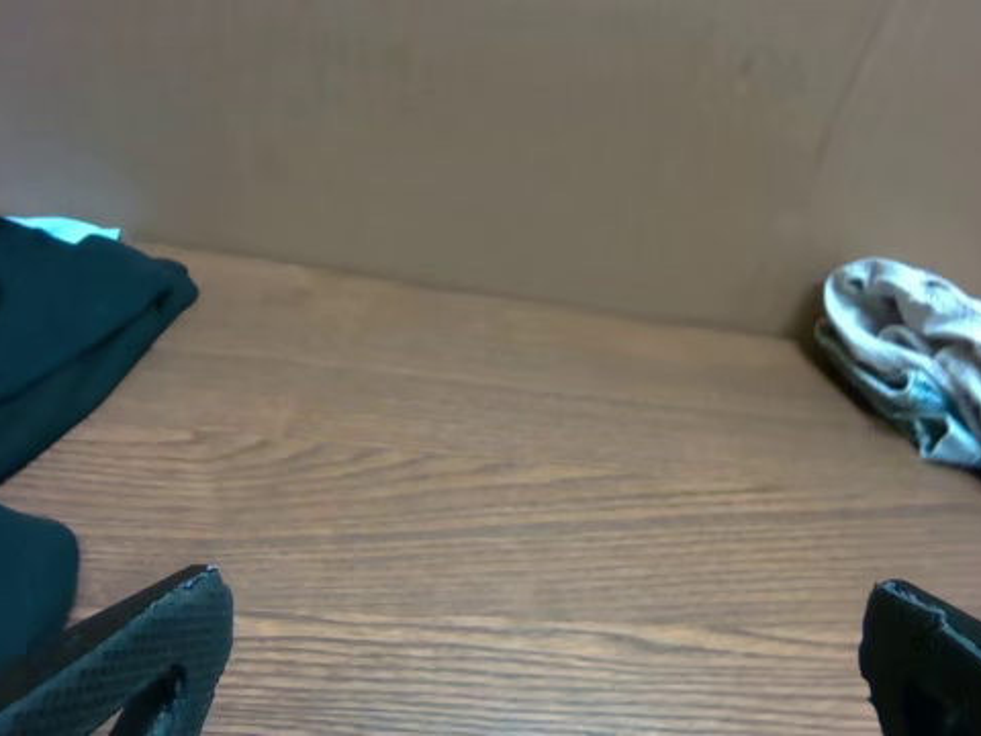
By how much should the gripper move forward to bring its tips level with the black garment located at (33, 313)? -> 29.6 cm
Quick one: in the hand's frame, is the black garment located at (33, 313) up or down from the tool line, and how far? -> down: 7.1 cm
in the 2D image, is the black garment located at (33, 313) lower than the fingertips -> no
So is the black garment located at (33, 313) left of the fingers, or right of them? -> left
